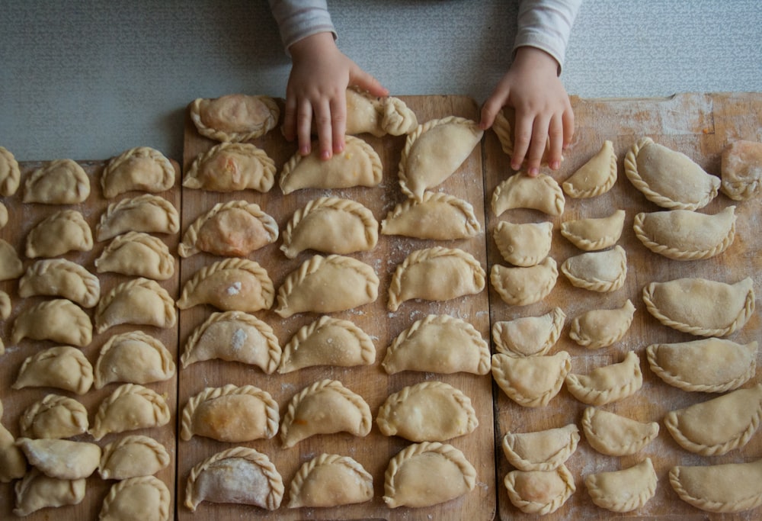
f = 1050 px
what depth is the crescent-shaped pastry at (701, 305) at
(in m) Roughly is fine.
0.97 metres.

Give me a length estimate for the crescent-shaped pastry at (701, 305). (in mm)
Roughly 103 millimetres.

